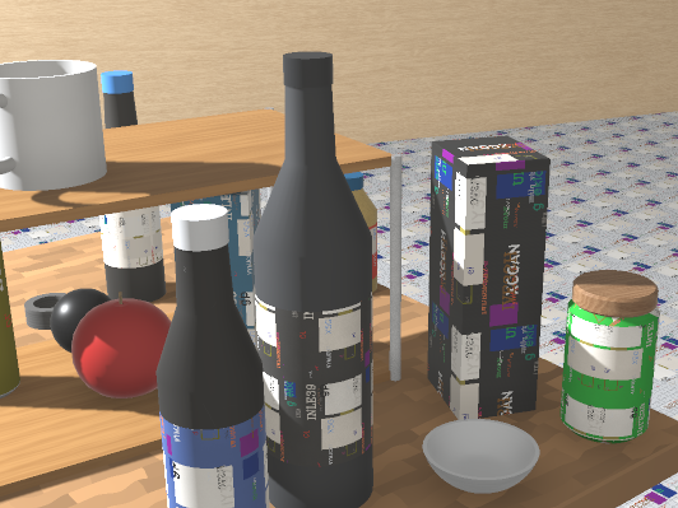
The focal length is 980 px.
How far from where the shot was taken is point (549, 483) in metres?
0.69

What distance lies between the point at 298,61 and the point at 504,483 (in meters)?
0.31

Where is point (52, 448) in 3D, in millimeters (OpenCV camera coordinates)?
(-211, 144, 730)

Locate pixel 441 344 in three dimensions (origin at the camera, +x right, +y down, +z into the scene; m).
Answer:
(0.083, 0.073, 0.795)

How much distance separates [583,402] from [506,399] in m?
0.07

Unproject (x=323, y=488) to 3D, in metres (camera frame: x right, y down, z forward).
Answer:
(-0.010, 0.155, 0.647)

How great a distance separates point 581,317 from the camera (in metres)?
0.71

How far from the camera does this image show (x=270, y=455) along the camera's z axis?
0.66 metres

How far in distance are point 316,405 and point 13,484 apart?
23.1 centimetres

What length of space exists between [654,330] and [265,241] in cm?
30.1

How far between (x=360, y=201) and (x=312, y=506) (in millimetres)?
409

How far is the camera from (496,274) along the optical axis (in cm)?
73.5

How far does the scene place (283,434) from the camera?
25.21 inches

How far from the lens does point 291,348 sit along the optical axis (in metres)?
0.61

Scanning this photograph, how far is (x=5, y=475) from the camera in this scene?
2.289 ft

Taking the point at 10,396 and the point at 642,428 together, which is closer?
the point at 642,428

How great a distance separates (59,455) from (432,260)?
32.3cm

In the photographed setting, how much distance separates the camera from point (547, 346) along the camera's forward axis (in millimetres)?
2397

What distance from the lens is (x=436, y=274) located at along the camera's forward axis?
79.0 cm
